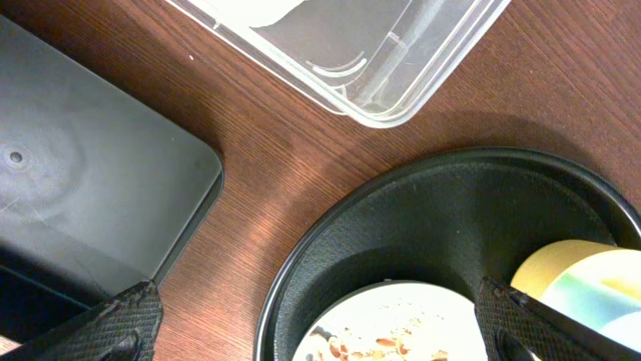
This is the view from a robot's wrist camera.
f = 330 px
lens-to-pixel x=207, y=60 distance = 231 mm
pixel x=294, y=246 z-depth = 249 mm
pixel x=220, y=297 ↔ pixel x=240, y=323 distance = 30 mm
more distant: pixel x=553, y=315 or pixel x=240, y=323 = Pixel x=240, y=323
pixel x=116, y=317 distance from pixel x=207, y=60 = 198 mm
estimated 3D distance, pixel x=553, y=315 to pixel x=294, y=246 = 195 mm
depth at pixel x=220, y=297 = 272 mm
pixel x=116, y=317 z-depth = 75 mm
